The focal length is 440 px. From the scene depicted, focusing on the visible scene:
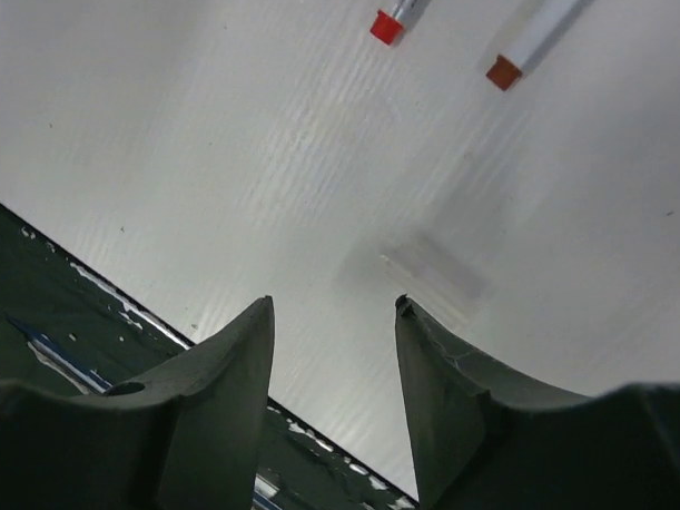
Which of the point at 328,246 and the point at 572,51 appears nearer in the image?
the point at 572,51

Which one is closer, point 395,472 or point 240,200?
point 240,200

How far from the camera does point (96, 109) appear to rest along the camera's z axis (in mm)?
196

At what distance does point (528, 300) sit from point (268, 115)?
12.7cm

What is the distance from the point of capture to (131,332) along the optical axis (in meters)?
0.232

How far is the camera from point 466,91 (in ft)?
0.500

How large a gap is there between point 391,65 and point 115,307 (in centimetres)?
18.4

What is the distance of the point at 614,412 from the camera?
38 mm

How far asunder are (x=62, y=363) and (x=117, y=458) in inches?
9.65

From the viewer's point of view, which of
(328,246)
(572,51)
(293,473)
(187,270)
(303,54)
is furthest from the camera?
(293,473)

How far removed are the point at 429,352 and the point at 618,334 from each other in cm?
11.1

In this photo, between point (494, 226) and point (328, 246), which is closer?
point (494, 226)

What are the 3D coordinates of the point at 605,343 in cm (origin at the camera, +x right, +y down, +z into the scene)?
(10.3, 3.4, 16.7)

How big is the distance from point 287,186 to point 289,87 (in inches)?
1.54

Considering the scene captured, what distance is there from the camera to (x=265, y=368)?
129 mm

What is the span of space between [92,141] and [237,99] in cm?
8.0

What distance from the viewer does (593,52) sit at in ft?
0.454

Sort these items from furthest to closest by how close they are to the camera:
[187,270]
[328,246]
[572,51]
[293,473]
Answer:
[293,473], [187,270], [328,246], [572,51]

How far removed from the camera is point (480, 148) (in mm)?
157

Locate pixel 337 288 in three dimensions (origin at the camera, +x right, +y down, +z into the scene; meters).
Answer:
(-0.001, 0.015, 0.192)

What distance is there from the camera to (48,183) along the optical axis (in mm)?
218

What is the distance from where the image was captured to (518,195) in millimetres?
159

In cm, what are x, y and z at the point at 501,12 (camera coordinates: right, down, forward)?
(5.3, -8.0, 14.2)
